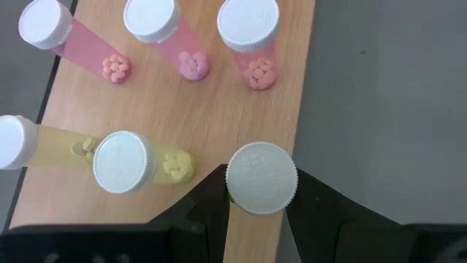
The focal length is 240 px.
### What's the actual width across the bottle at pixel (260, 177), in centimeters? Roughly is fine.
Around 3 cm across.

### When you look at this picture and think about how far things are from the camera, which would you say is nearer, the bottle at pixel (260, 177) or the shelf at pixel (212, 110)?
The bottle sits closer.

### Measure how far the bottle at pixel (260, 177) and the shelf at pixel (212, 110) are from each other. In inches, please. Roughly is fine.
The distance is about 3 in.

